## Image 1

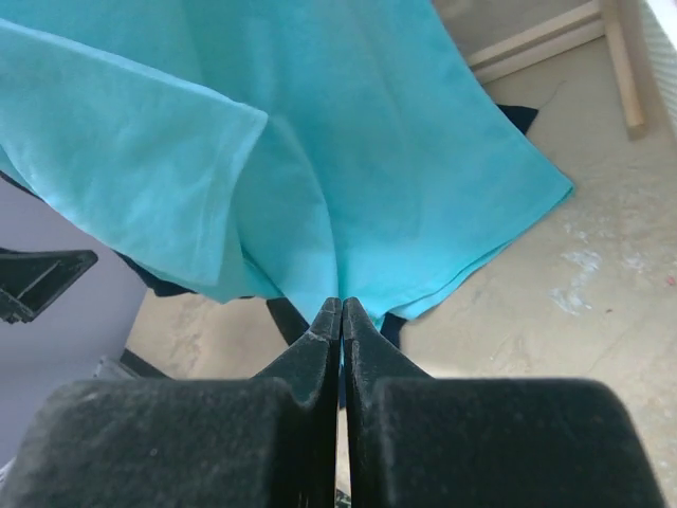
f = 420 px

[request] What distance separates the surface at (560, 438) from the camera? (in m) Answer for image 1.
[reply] 0.032 m
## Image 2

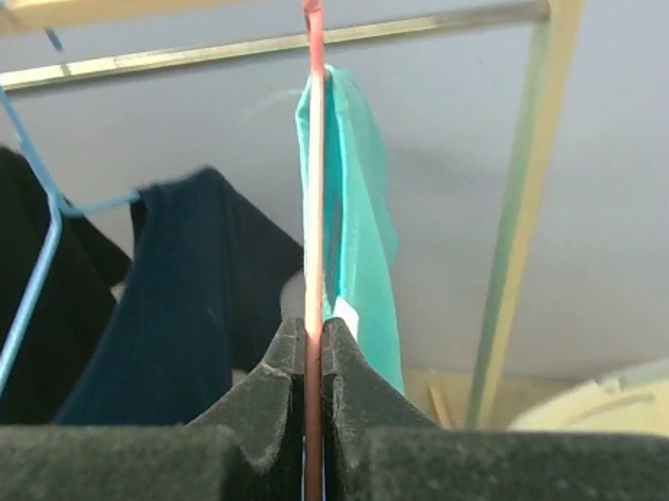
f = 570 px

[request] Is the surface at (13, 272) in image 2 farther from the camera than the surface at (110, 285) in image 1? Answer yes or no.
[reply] no
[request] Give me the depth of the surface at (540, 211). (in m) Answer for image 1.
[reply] 0.401 m
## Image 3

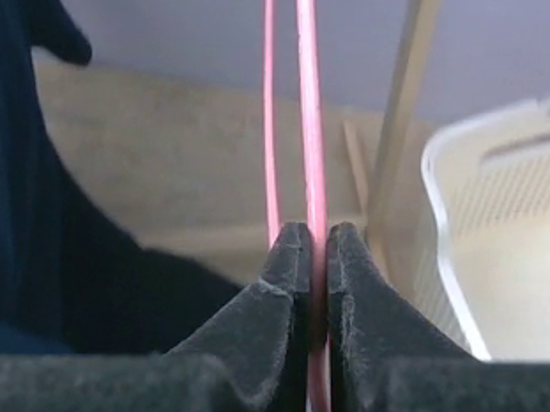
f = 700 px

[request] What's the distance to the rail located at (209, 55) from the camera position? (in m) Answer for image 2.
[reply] 0.272 m
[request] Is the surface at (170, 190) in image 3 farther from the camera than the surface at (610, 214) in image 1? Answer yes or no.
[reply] yes
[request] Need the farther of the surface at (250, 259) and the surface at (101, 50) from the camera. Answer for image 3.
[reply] the surface at (101, 50)
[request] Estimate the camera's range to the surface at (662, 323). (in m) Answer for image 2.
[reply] 0.664 m
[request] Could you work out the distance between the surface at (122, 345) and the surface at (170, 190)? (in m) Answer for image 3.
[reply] 0.172 m
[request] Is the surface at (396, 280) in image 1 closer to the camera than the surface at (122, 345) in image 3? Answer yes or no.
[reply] yes
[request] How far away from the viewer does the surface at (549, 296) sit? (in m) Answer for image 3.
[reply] 0.643 m
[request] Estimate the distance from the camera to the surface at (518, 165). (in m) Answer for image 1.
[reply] 0.405 m
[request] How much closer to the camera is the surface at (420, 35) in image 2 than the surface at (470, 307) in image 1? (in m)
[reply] 0.143 m
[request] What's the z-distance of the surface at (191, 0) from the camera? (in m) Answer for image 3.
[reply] 0.716 m
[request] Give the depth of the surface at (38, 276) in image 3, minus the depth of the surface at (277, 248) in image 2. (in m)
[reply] -0.082 m
